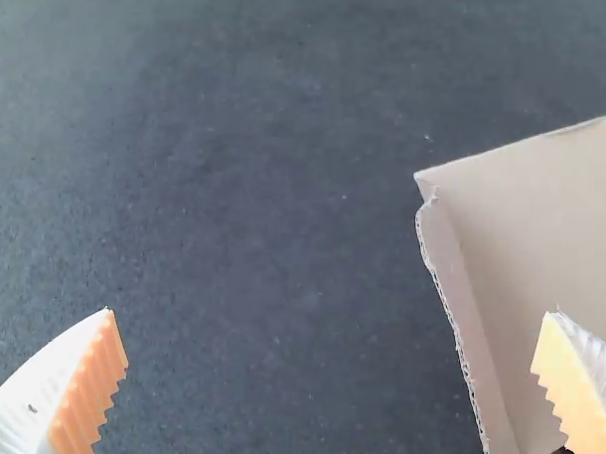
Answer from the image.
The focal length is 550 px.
[request] Is the surface at x=240, y=316 more than 700 mm from where the picture was taken? (Y/N)
[reply] N.
[request] How much farther into the scene does the surface at x=161, y=122 lie than the surface at x=172, y=423? Report lengths in millimetres. Number only.
[reply] 107
[request] Range to the surface at x=131, y=403? Report lengths in millimetres. Number only.
[reply] 287
[request] please estimate depth for the surface at x=427, y=54
Report lengths in millimetres. Number only.
[reply] 406
[request] Find the distance between the surface at x=134, y=114 and the camera. Report lengths in millimetres. Number only.
[reply] 395
[request] Give me the depth of the surface at x=157, y=98. Report lengths in millimetres. Number only.
[reply] 401
